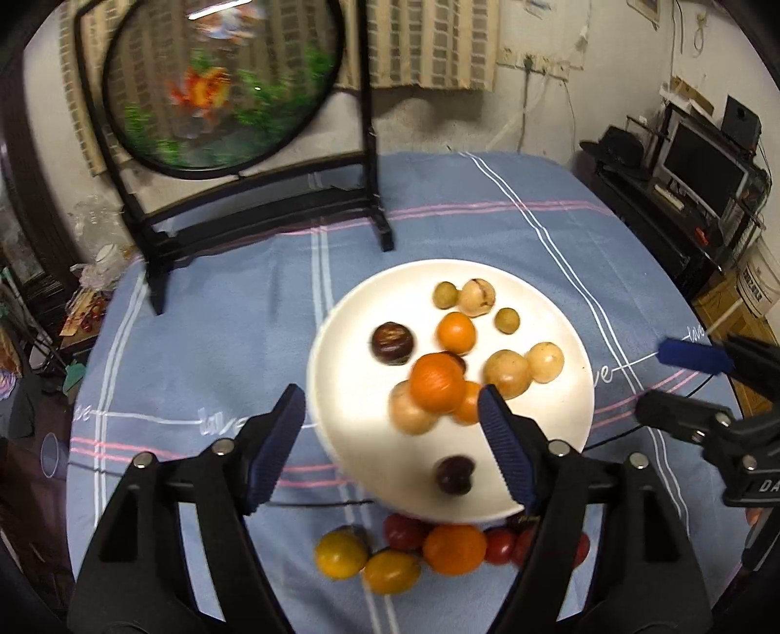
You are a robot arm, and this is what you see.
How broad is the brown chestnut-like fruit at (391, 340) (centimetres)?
3.8 cm
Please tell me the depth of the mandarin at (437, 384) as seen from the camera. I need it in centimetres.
19.2 cm
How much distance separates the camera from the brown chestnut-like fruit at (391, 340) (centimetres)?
26.1 cm
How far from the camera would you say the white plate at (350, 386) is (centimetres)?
25.1 cm
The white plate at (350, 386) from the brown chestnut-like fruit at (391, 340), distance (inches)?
2.1 in
